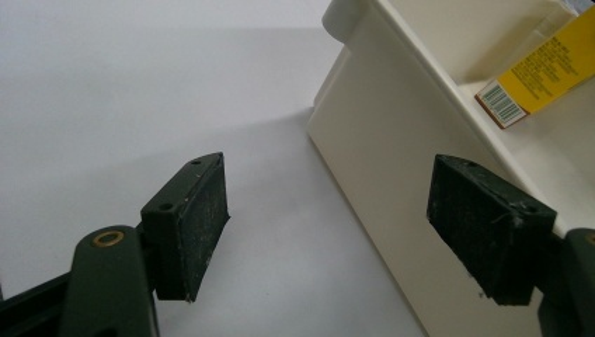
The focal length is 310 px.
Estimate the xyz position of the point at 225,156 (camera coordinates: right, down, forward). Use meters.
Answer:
(-0.036, -0.006, 0.151)

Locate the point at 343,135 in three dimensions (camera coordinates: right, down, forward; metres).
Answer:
(0.022, -0.016, 0.151)

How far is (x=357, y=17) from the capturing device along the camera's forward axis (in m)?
0.119

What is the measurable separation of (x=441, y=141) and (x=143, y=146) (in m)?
0.124

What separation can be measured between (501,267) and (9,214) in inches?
5.95

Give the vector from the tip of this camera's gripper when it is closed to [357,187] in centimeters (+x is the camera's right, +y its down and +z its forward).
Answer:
(2.0, 0.2, 4.0)

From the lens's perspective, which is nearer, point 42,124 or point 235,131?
point 42,124

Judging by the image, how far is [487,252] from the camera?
0.069m

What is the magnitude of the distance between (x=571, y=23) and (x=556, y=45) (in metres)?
0.016

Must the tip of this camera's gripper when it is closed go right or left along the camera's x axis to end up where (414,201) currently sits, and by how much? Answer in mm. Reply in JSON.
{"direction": "right", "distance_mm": 39}

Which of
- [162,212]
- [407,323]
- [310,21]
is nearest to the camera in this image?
[162,212]

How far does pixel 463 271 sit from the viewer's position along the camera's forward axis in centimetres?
10.2

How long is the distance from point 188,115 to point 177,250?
9.9 centimetres

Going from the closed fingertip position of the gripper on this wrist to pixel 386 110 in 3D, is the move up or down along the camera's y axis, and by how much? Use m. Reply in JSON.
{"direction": "up", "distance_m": 0.031}

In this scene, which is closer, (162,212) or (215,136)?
(162,212)

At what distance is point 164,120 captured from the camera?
147mm

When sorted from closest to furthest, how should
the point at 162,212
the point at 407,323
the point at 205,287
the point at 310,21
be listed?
1. the point at 162,212
2. the point at 205,287
3. the point at 407,323
4. the point at 310,21

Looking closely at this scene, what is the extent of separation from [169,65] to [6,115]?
7.3cm

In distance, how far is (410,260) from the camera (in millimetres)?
139

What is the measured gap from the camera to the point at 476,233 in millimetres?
73

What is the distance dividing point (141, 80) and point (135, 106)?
0.053ft

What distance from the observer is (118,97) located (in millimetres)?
144

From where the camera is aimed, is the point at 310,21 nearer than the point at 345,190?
No

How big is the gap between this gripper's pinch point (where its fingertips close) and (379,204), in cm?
4.4

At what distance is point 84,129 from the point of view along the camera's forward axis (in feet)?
0.428

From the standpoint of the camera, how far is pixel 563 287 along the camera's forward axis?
0.058 m

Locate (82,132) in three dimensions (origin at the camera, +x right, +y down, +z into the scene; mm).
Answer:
(-92, -15, 129)
